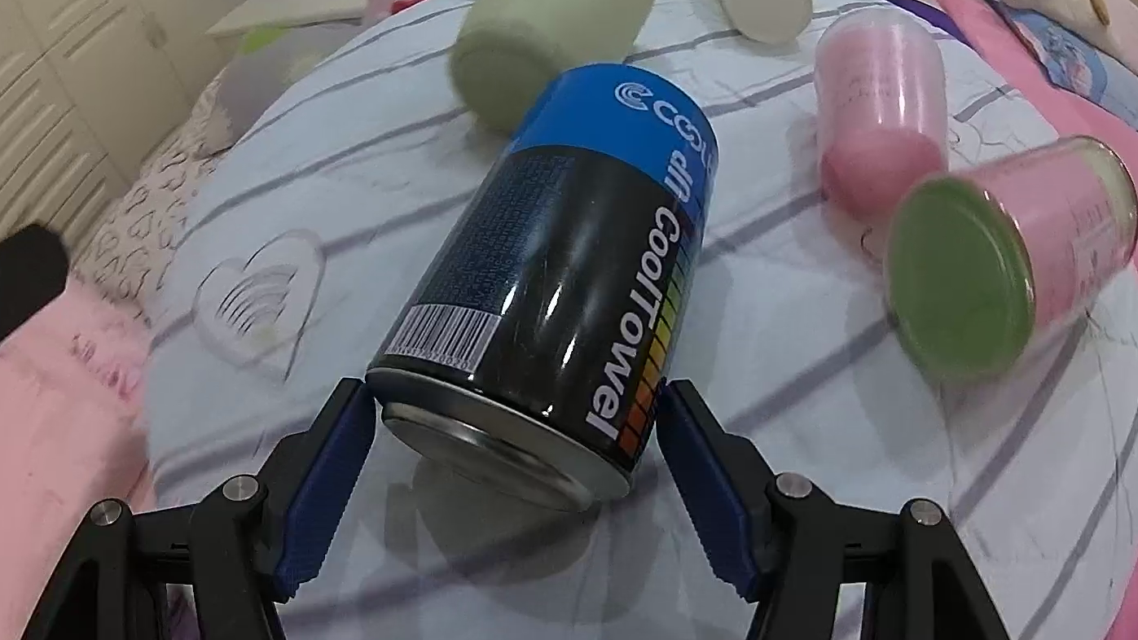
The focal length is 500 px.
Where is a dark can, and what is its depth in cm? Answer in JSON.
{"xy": [520, 370], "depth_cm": 8.5}
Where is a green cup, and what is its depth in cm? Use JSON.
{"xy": [569, 2], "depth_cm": 18.6}
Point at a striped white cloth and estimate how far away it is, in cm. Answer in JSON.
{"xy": [470, 623], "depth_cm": 10.4}
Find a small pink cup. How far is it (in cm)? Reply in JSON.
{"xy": [881, 94], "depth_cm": 14.1}
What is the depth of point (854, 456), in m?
0.11
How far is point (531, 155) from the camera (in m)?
0.12
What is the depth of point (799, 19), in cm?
23.2
